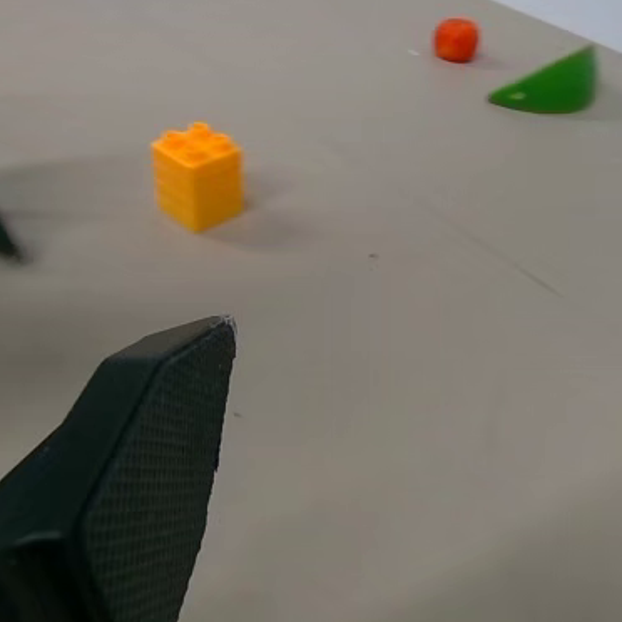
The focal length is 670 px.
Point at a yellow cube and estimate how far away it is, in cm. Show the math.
Pixel: (198, 161)
Opposite edges: (194, 124), (203, 229)
Span in pixels = √((203 - 194)² + (229 - 124)²) = 105 px
Real span ≈ 5.0 cm
Depth = focal length × real span / span in pixels = 670 × 5.0 / 105 = 31.9 cm
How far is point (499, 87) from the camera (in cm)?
54.1
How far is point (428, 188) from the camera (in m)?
0.387
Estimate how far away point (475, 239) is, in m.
0.350
